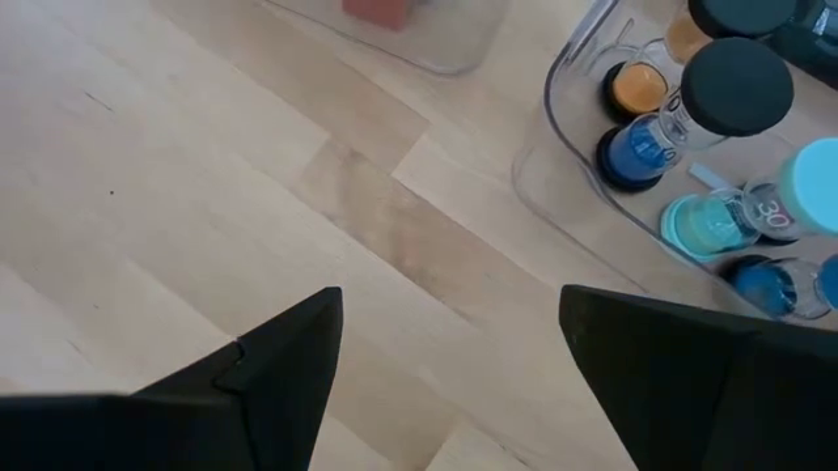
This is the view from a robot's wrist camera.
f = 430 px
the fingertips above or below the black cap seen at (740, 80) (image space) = below
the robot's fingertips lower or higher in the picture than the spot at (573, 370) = higher
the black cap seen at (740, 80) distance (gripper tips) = 0.177 metres
